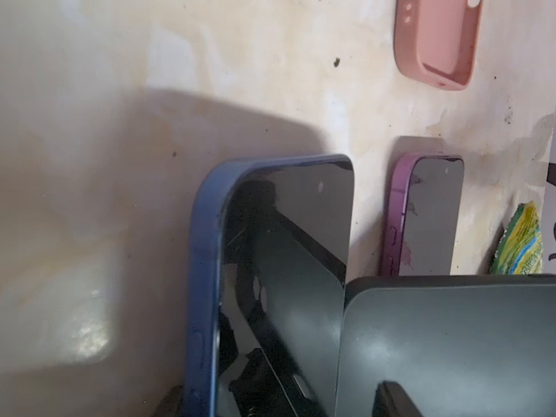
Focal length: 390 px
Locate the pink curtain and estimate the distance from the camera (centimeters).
I can't see the pink curtain here.
